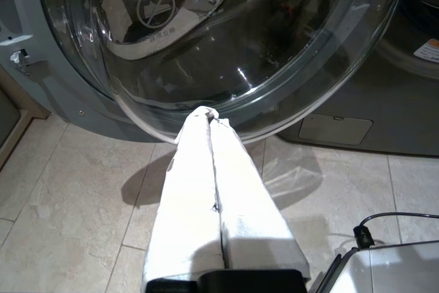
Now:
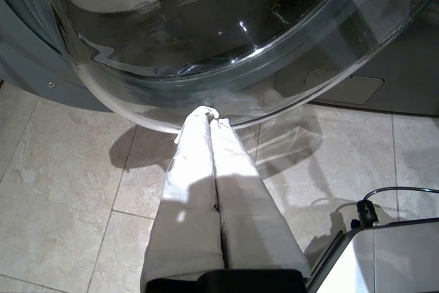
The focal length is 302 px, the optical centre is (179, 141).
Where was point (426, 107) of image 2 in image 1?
[417, 147]
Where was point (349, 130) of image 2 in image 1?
[348, 169]
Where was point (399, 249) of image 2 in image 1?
[395, 269]
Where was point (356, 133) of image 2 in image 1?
[354, 172]
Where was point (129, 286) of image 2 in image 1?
out of view
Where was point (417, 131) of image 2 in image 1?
[413, 171]
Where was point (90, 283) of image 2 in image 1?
out of view
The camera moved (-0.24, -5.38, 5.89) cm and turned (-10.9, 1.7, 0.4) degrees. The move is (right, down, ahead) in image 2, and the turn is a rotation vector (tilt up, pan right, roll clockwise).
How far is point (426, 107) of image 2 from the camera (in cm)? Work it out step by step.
In image 1: (417, 147)
Lens distortion: small
Corrected for the turn = (417, 147) rotated by (10.9, -1.7, -0.4) degrees = (406, 88)
Parallax in x = 406 − 426 = -20 px
Pixels from centre = 406 − 179 = 227 px
Depth = (focal length × move right − pixels from centre × move ahead) ÷ parallax = (302 × (-0.24) − 227 × 5.89) ÷ (-20) = (-72.48 − 1337.03) ÷ (-20) = -1409.51 ÷ (-20) = 70.5 cm
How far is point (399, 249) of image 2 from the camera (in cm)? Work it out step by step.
In image 1: (395, 269)
Lens distortion: small
Corrected for the turn = (395, 269) rotated by (10.9, -1.7, -0.4) degrees = (371, 202)
Parallax in y = 202 − 249 = -47 px
Pixels from centre = 202 − 141 = 61 px
Depth = (focal length × move down − pixels from centre × move ahead) ÷ parallax = (302 × (-5.38) − 61 × 5.89) ÷ (-47) = (-1624.76 − 359.29) ÷ (-47) = -1984.05 ÷ (-47) = 42.2 cm
